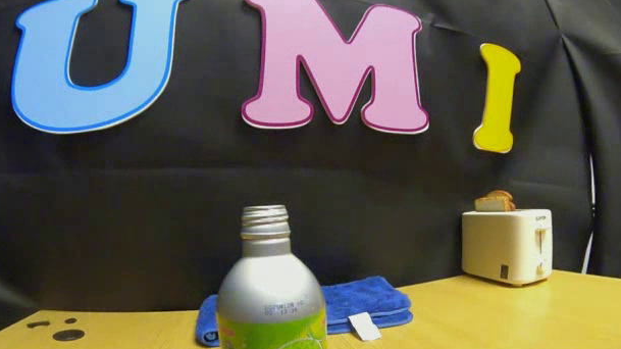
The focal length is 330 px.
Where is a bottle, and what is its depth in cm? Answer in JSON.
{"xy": [268, 297], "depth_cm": 13.8}
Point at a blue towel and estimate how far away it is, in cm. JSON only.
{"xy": [368, 295], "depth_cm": 48.2}
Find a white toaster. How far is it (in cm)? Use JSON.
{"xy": [504, 236], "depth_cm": 50.3}
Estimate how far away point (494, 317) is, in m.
0.376
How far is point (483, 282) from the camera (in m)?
0.551
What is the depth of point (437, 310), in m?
0.439
